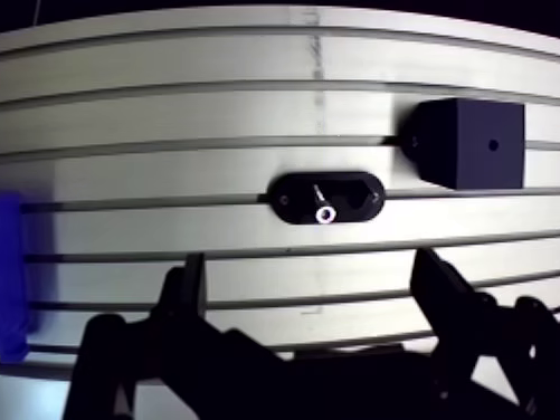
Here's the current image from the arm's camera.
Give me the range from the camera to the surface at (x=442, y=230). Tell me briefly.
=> 40.9 centimetres from the camera.
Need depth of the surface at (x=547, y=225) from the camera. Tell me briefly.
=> Close to 42.6 centimetres.
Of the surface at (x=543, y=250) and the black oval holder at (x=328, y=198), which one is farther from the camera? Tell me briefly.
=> The surface at (x=543, y=250) is more distant.
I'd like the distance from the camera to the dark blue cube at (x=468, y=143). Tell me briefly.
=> It's 32.2 centimetres away.
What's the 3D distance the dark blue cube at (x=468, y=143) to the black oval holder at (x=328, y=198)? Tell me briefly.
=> Around 13.0 centimetres, point to point.
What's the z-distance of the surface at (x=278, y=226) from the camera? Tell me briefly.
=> It's roughly 38.8 centimetres from the lens.
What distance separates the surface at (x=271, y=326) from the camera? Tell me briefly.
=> I'd estimate 40.6 centimetres.
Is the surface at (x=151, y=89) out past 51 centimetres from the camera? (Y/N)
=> N
